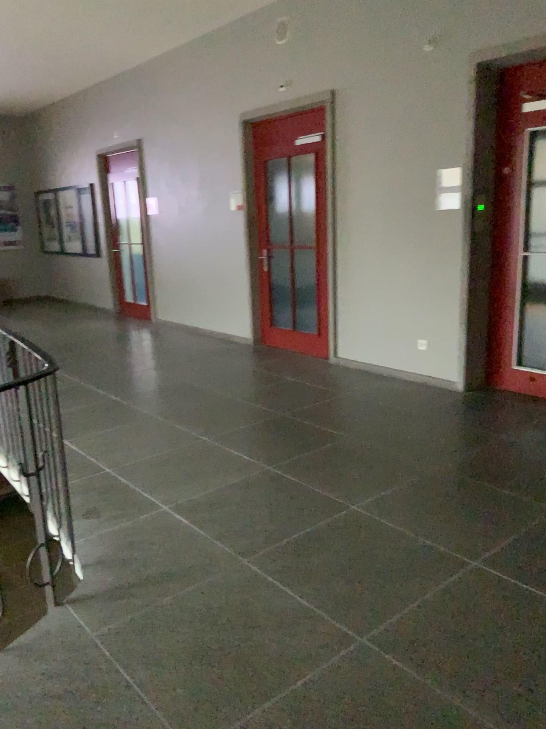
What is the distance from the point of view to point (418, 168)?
4.71 m

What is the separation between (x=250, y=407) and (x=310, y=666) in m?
2.76

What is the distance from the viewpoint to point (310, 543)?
8.84ft

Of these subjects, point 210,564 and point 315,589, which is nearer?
point 315,589

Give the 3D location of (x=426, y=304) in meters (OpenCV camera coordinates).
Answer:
(1.25, -0.42, 4.89)

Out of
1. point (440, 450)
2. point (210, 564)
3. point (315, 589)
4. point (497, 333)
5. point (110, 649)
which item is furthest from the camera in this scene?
point (497, 333)

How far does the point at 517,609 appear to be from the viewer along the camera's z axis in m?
2.20

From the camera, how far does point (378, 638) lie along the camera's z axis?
208 cm

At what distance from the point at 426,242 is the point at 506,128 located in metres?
0.97

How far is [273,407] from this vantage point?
4.61 m

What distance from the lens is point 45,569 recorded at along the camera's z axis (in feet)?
7.72

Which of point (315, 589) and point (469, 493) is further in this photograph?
point (469, 493)

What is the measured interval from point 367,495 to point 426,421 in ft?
4.00

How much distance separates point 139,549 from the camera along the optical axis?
2695 mm

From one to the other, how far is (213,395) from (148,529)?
2131mm

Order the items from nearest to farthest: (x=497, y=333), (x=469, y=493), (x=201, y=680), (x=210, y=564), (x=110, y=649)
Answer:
1. (x=201, y=680)
2. (x=110, y=649)
3. (x=210, y=564)
4. (x=469, y=493)
5. (x=497, y=333)

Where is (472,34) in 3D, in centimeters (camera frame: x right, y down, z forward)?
(140, -225, 423)

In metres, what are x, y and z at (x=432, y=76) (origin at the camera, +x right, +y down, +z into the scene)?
(1.19, -2.06, 4.47)

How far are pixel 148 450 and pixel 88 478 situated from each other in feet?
1.63

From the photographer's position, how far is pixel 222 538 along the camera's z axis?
2777mm

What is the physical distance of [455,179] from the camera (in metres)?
4.51

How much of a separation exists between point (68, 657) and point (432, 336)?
12.0 ft

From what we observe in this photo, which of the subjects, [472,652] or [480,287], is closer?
[472,652]
